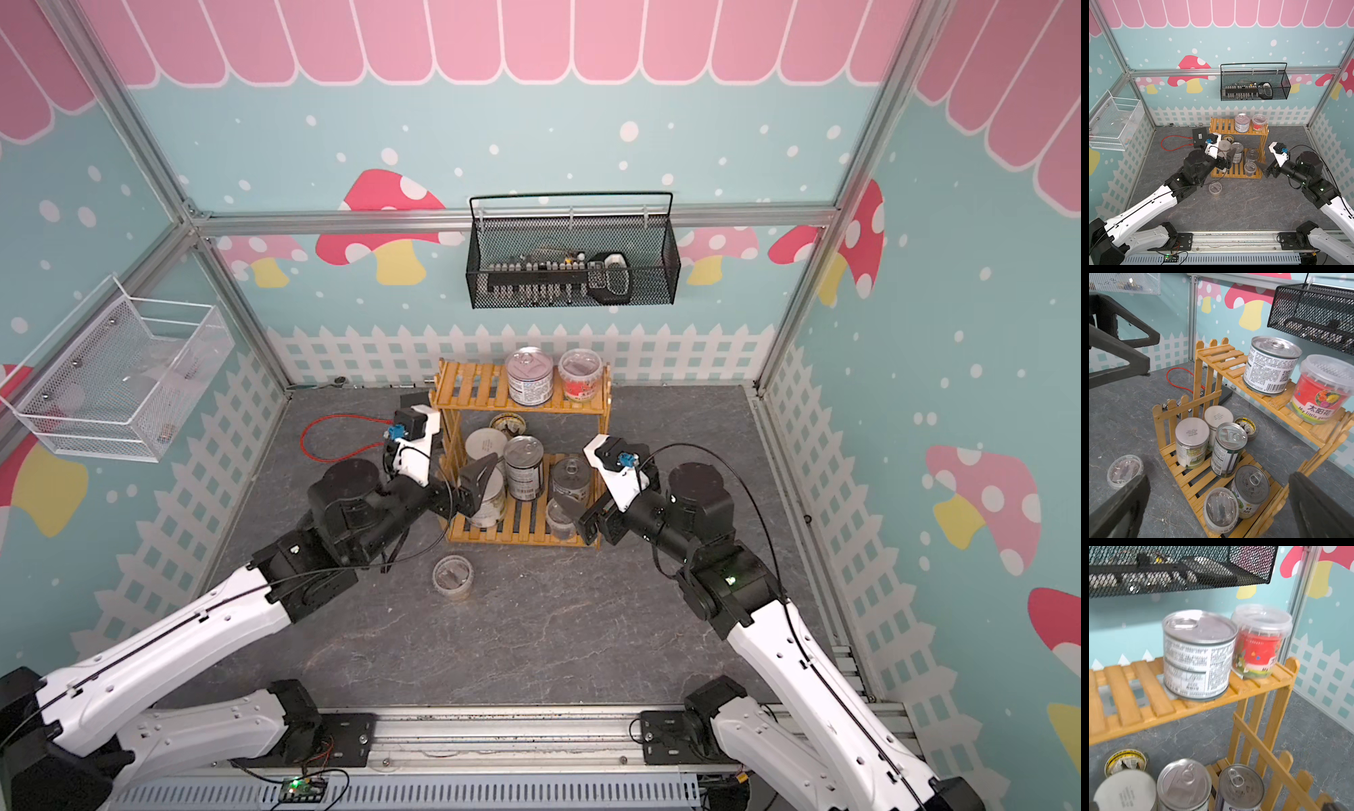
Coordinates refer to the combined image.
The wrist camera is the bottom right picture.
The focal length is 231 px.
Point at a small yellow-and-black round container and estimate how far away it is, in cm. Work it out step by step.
Pixel: (1125, 760)
Edge pixels: (1105, 765), (1146, 757)
Size in pixels = √((1146 - 1105)² + (765 - 757)²) = 42 px
Physical size ≈ 8.5 cm
Depth = focal length · physical size / size in pixels = 231 · 8.5 / 42 = 46.8 cm
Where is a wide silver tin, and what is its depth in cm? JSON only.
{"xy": [1197, 652], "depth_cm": 20.3}
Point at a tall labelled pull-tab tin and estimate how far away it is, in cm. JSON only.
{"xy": [1184, 788], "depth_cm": 31.6}
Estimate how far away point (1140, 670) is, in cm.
27.0
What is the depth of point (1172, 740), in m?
0.565
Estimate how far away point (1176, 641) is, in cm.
20.4
